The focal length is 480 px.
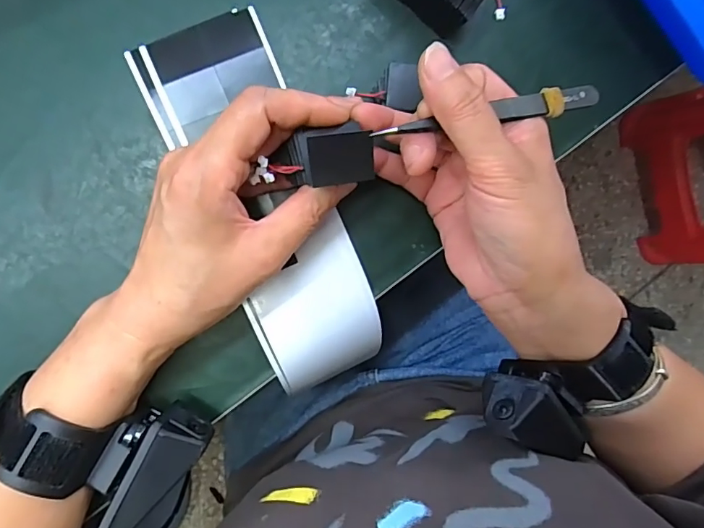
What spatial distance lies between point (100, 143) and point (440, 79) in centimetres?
18.3

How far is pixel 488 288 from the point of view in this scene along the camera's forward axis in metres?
0.24

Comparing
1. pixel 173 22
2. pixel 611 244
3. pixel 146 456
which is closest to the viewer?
pixel 146 456

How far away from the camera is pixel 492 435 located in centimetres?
27.6

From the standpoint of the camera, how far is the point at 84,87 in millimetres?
258

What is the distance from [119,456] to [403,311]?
273 millimetres

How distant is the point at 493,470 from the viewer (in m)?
0.25

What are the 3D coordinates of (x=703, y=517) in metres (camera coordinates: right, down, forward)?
(0.163, 0.117, 0.227)

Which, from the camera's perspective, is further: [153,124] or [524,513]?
[153,124]

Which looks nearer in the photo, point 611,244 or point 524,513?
point 524,513

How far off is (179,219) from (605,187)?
43.46 inches

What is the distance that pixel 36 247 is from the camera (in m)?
0.26

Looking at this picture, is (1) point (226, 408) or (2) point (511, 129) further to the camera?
(1) point (226, 408)

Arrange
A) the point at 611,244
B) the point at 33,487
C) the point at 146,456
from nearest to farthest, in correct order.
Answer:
1. the point at 33,487
2. the point at 146,456
3. the point at 611,244

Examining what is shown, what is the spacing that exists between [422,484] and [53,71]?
29.6cm

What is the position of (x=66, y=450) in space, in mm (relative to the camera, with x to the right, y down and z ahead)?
(-128, 83, 213)

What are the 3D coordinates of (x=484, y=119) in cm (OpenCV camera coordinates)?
(5.7, -6.3, 21.1)

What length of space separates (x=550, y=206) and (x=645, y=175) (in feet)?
3.34

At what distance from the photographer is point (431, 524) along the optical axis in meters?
0.23

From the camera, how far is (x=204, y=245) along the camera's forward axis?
21.2 cm

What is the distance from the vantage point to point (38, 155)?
256mm

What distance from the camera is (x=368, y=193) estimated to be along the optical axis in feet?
0.92

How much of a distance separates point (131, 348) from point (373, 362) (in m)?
0.28
